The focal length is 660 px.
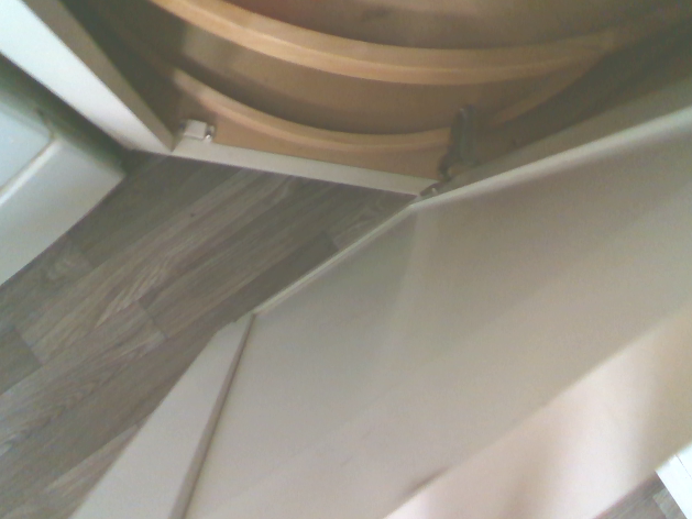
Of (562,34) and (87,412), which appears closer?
(562,34)

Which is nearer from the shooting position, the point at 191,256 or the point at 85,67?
the point at 85,67

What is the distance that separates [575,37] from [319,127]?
0.380 meters

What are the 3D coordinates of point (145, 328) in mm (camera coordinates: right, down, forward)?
(-263, 91, 881)

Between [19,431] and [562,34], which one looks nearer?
[562,34]

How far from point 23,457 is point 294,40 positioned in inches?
27.59

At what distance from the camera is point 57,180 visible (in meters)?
0.629

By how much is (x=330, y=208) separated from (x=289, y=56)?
17.88 inches

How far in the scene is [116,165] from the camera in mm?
780

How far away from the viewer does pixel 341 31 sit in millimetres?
463

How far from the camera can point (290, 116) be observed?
2.578 ft

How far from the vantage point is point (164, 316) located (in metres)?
0.883

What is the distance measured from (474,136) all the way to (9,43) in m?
0.486

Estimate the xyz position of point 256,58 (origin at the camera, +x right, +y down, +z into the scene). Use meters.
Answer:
(-0.100, -0.225, 0.751)

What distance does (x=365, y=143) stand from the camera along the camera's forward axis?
2.503ft

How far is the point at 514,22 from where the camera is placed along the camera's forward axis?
0.477 m

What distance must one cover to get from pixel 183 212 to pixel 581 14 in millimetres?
565

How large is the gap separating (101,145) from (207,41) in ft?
0.546

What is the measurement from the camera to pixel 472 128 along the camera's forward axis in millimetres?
746

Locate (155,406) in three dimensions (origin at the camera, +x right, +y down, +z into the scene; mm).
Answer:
(-251, 194, 884)

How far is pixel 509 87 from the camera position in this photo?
75.1 centimetres
